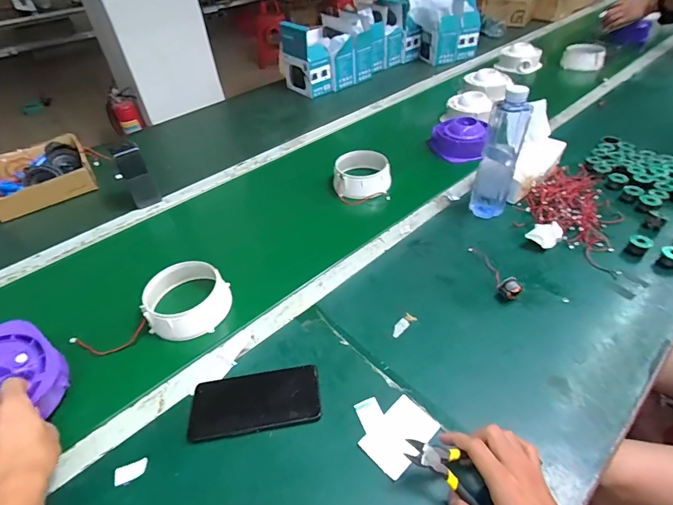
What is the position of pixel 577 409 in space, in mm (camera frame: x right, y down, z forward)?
(282, 183, 439)

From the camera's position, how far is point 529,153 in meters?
0.74

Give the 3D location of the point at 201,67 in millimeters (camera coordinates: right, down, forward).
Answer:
(-810, -1112, 2257)

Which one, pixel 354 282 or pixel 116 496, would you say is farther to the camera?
pixel 354 282

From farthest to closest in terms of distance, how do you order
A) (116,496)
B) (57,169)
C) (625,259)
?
(57,169) → (625,259) → (116,496)

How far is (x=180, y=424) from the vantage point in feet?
1.52

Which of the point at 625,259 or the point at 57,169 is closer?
the point at 625,259

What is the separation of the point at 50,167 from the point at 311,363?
0.80 metres

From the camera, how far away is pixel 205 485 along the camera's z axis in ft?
1.34

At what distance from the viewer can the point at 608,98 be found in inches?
46.53

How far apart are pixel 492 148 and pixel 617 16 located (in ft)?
5.17

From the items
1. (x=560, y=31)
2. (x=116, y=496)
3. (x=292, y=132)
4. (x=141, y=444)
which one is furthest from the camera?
(x=560, y=31)

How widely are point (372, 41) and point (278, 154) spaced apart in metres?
0.58

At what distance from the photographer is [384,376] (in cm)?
49.6

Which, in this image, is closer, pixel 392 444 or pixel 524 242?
pixel 392 444

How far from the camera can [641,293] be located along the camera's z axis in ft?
1.80

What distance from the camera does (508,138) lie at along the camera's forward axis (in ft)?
2.14

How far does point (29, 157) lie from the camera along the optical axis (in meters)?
0.89

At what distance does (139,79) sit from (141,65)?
74 mm

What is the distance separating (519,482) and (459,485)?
0.177 ft

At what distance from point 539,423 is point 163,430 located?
449 mm

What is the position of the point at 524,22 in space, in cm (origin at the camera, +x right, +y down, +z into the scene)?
(80.1, -98.1, 160.5)

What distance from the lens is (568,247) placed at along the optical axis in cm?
63.8
